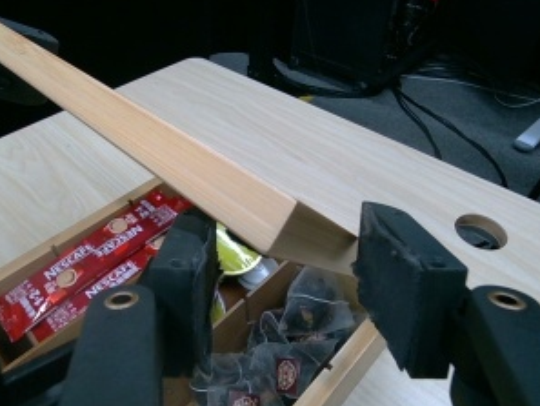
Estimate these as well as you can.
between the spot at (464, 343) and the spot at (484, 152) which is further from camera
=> the spot at (484, 152)
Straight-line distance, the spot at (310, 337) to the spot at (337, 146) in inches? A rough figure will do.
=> 12 inches
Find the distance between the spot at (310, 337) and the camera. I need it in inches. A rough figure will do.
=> 11 inches
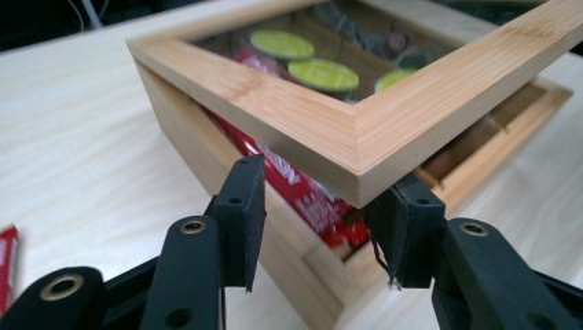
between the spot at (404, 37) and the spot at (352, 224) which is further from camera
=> the spot at (404, 37)
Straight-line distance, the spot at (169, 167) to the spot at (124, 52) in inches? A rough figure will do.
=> 9 inches
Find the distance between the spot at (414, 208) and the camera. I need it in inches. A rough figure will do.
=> 3 inches
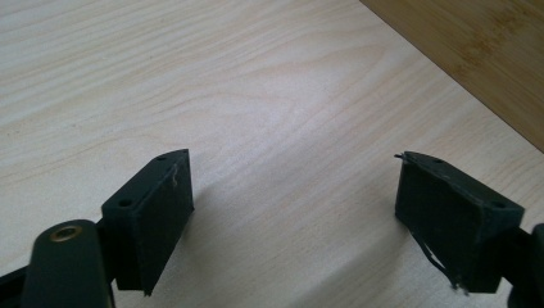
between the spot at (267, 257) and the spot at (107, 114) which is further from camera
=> the spot at (107, 114)
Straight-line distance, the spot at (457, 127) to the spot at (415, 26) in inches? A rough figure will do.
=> 2 inches
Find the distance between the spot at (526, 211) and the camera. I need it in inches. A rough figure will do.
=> 4 inches
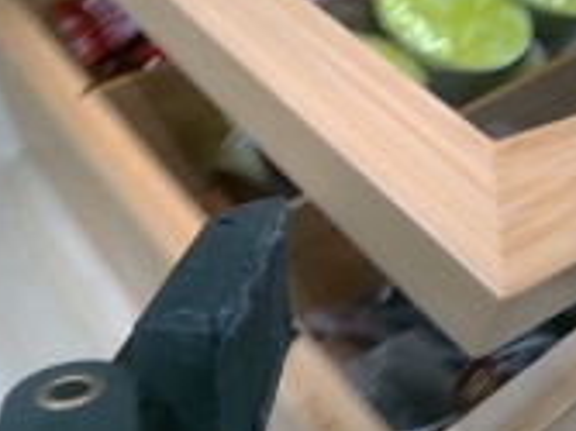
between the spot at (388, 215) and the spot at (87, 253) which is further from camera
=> the spot at (87, 253)
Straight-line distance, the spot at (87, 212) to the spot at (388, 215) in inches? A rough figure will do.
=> 7 inches
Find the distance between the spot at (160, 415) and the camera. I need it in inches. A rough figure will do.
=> 3 inches
